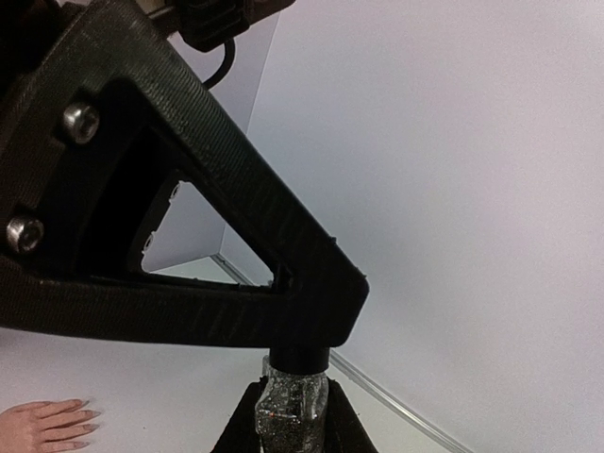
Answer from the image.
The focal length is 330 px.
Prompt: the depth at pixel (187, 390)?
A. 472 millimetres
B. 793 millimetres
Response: A. 472 millimetres

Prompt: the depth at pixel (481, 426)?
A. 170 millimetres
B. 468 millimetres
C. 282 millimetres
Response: B. 468 millimetres

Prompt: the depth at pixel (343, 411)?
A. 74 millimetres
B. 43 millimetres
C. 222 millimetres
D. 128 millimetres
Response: A. 74 millimetres

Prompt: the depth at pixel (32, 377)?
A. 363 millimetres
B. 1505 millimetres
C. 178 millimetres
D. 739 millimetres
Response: A. 363 millimetres

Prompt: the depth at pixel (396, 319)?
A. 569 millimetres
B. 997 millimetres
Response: A. 569 millimetres

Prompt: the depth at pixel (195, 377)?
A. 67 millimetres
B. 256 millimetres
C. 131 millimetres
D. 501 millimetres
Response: D. 501 millimetres

